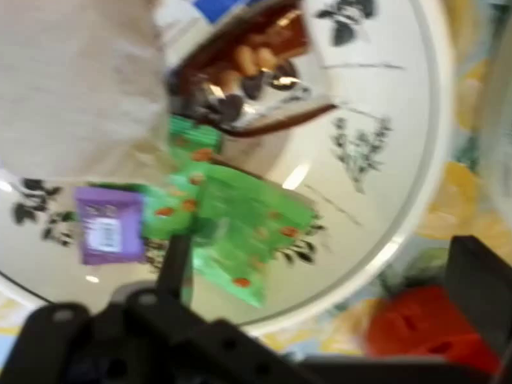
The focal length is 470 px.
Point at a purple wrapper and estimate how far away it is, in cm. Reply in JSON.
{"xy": [109, 208], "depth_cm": 33.6}
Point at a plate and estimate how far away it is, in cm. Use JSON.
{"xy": [359, 159], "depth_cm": 32.8}
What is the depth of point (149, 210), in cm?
35.3
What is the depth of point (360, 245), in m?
0.338
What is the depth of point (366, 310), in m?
0.453
